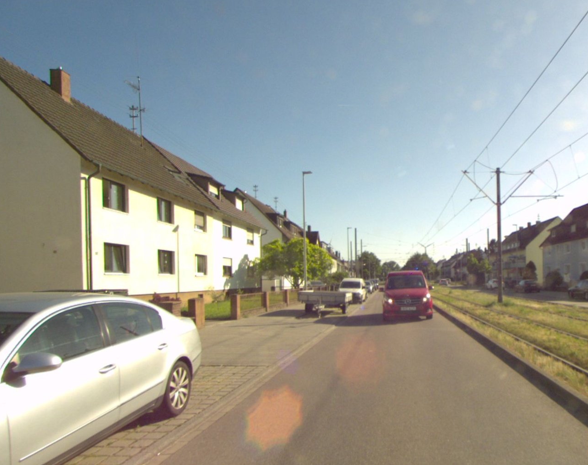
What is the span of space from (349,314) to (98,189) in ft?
38.1

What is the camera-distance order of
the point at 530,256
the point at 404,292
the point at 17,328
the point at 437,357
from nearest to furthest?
1. the point at 17,328
2. the point at 437,357
3. the point at 404,292
4. the point at 530,256

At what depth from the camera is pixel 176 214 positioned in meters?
25.5

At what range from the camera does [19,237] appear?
1912 centimetres

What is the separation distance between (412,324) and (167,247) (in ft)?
48.9

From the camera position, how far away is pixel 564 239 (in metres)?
47.5

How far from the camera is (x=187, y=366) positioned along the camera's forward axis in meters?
5.61

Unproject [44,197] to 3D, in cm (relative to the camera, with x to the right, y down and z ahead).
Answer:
(-896, -113, 1904)

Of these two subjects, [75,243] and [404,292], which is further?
[75,243]

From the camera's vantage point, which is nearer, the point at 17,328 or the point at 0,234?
the point at 17,328

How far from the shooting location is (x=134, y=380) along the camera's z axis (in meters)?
4.42

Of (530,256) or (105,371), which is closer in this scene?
(105,371)

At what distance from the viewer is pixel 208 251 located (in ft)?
95.3

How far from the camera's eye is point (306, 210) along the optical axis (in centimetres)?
2863

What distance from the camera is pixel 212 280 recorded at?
29.3 metres

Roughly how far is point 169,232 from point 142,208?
252 centimetres

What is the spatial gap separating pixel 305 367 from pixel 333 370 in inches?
28.1

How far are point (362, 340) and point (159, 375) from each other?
7.42 m

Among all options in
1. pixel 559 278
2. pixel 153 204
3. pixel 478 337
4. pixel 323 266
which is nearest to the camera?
pixel 478 337

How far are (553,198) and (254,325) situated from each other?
1605 cm

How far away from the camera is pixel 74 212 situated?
1874 cm

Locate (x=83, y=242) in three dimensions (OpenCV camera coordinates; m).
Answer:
(-7.62, 0.55, 18.63)

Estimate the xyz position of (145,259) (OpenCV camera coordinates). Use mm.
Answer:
(-6644, 1458, 22438)
